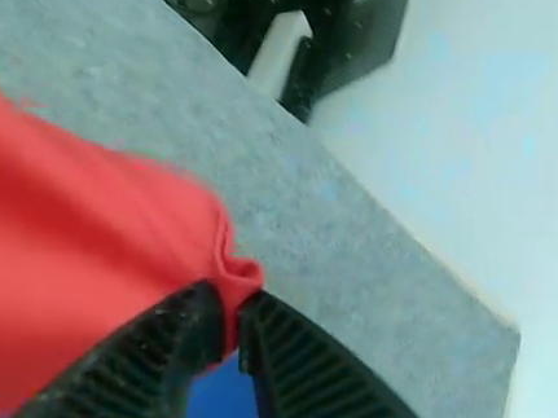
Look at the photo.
Which has the larger distance to the camera, the spot at pixel column 166, row 255 or the spot at pixel column 223, row 119?
a) the spot at pixel column 223, row 119
b) the spot at pixel column 166, row 255
Answer:
a
what depth is the spot at pixel column 268, row 254 at
a) 147.6 cm
b) 77.3 cm
c) 40.5 cm
d) 21.2 cm
Answer:
c
Quick one: depth of the spot at pixel column 436, row 22?
a) 137.6 cm
b) 96.0 cm
Answer:
b
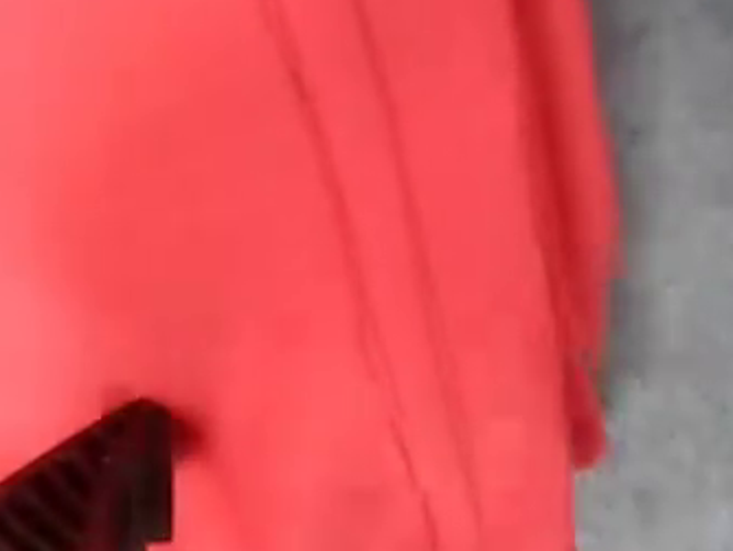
Which has the larger distance to the camera, the spot at pixel column 609, row 282 or the spot at pixel column 134, row 77?
a) the spot at pixel column 134, row 77
b) the spot at pixel column 609, row 282
Answer:
b
what depth is the spot at pixel column 593, row 58 at
a) 20.0 cm
b) 3.2 cm
c) 10.8 cm
d) 5.9 cm
Answer:
c
Quick one: depth of the spot at pixel column 400, row 396?
a) 3.8 cm
b) 12.8 cm
c) 7.0 cm
d) 2.1 cm
Answer:
b
